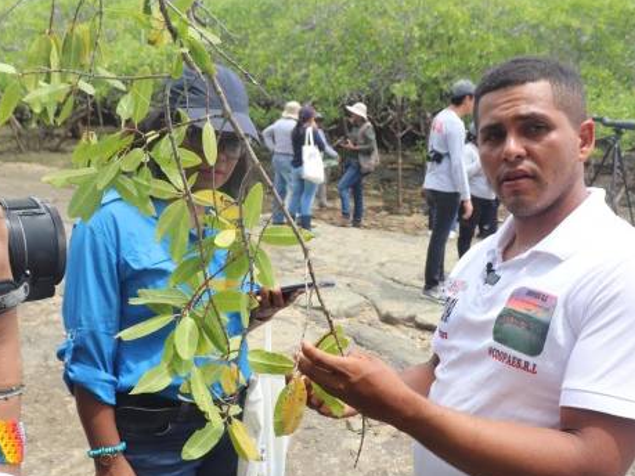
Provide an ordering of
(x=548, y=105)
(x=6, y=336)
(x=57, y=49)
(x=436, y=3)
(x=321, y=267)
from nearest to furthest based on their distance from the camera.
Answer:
1. (x=6, y=336)
2. (x=57, y=49)
3. (x=548, y=105)
4. (x=321, y=267)
5. (x=436, y=3)

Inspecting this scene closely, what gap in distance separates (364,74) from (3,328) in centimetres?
1175

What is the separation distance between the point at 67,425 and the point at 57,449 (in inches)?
9.1

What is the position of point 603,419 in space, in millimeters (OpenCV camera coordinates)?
(495, 315, 1140)

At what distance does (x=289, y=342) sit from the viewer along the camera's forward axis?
14.9ft

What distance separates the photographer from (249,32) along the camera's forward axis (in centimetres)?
1308

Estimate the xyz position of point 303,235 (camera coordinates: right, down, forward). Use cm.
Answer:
(-2, 0, 101)

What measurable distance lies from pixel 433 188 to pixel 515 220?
3740 mm

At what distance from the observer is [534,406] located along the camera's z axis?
1266 millimetres

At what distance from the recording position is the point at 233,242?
0.99 m

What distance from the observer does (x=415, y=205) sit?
40.0ft

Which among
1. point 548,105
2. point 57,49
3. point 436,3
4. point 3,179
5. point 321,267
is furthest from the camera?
point 3,179

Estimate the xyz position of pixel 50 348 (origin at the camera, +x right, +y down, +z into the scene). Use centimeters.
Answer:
(-184, 76, 435)

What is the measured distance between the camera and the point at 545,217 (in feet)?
4.81

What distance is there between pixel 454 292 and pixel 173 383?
0.75 meters

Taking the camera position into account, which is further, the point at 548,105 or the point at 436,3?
the point at 436,3

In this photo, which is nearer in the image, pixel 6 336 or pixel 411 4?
pixel 6 336

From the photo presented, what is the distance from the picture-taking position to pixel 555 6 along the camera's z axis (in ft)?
40.0

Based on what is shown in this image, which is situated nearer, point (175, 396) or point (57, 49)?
point (57, 49)

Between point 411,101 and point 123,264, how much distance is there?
1264 centimetres

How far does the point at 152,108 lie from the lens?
1.76 meters

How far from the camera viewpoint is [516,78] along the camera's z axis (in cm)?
145

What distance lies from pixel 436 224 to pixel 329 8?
828cm
